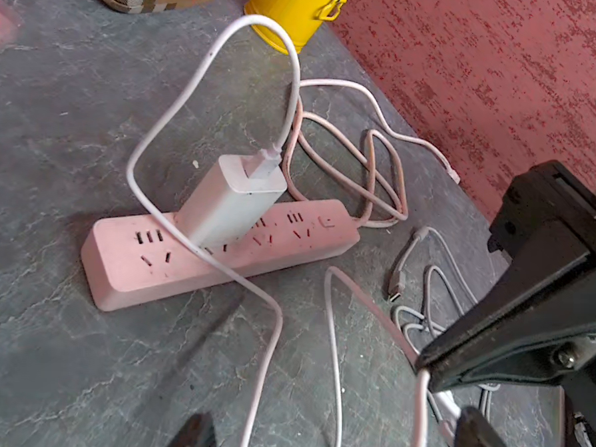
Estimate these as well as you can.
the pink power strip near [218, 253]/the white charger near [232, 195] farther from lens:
pink power strip
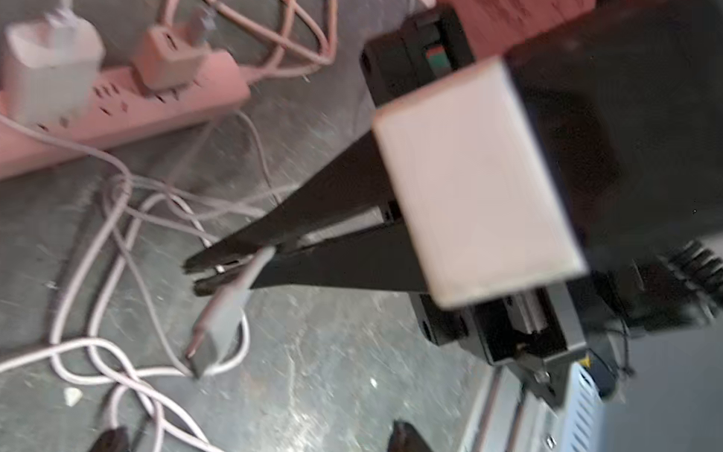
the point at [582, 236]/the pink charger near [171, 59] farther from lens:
pink charger near [171, 59]
